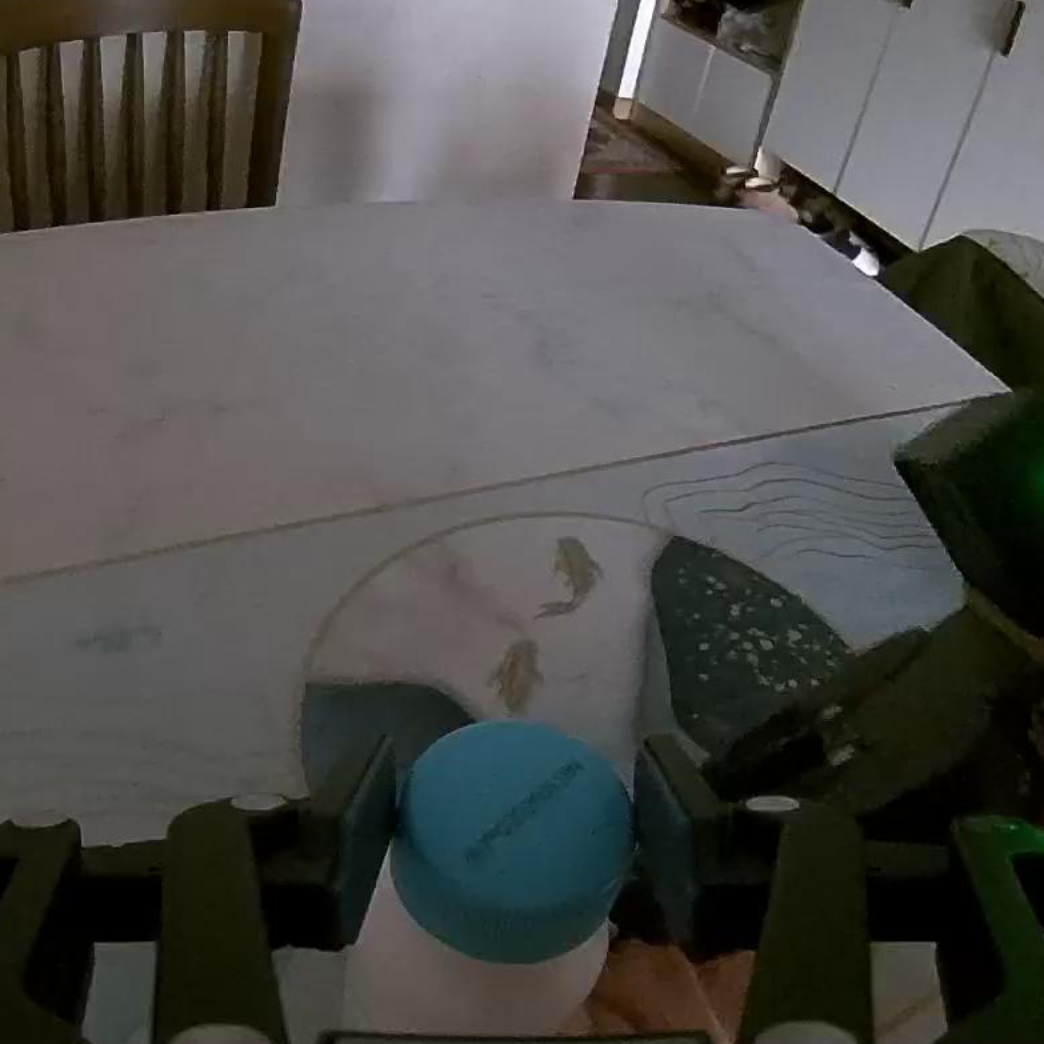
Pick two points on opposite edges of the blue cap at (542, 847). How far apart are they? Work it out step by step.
Actual size ≈ 3.1 cm
Edge pixels: (399, 824), (630, 861)
Size in pixels = √((630 - 399)² + (861 - 824)²) = 234 px
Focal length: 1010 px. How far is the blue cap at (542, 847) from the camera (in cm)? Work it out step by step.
Depth = focal length · actual size / size in pixels = 1010 · 3.1 / 234 = 13.4 cm
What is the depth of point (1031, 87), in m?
1.887
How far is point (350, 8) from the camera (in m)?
1.172
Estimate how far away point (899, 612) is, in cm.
44.9
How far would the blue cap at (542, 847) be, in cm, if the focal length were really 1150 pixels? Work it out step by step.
Depth = focal length · actual size / size in pixels = 1150 · 3.1 / 234 = 15.2 cm
